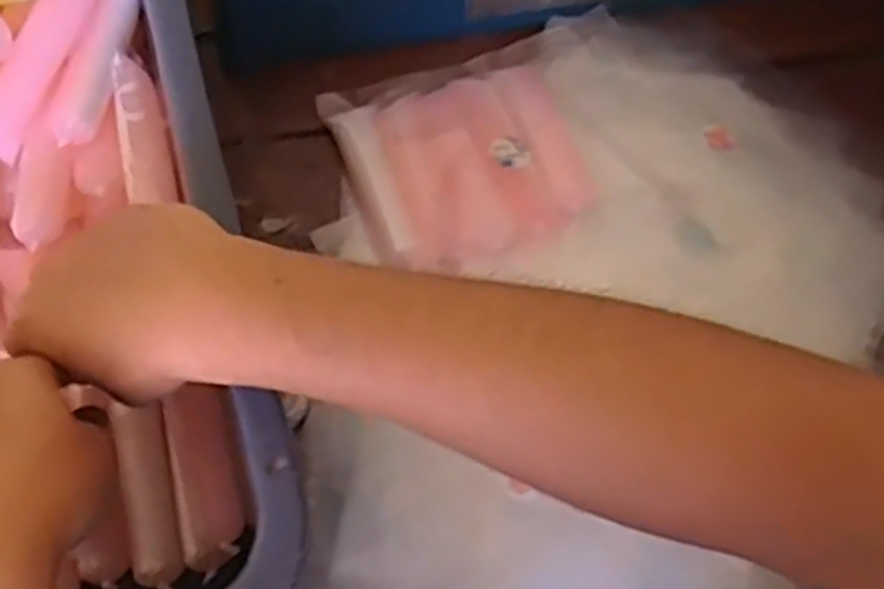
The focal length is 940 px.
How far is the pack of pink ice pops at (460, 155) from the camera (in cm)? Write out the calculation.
Endpoints: (356, 207), (570, 131)
Actual span ≈ 13.1 cm
Apparent span = √((570 - 356)² + (207 - 131)²) = 227 px
Distance = focal length × actual span / apparent span = 940 × 13.1 / 227 = 54.2 cm
